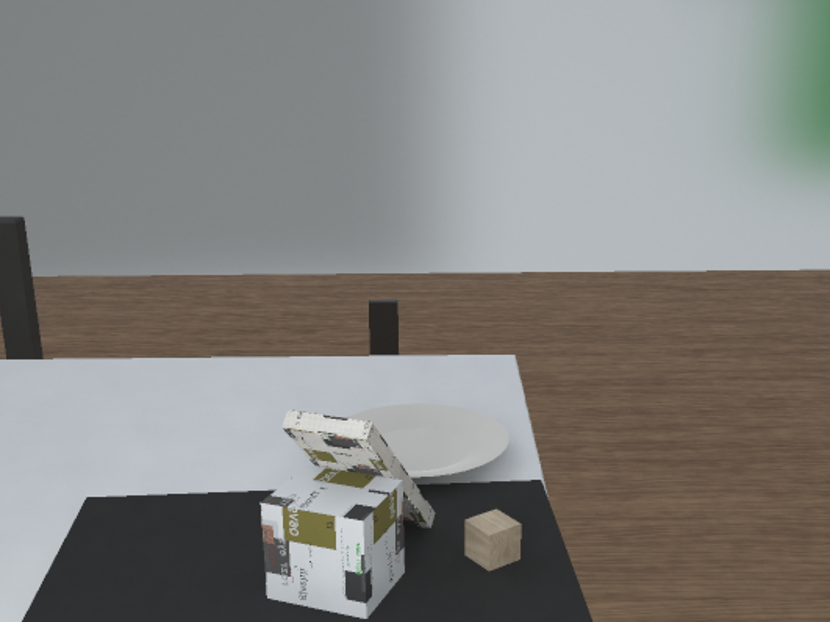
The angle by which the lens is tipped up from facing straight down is 73°.
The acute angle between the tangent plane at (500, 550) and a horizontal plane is 90°.
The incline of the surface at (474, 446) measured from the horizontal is 21°.
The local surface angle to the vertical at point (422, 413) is 73°.
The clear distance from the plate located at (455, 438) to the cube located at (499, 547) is 4.4in.
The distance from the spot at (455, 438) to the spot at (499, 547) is 10.4in.
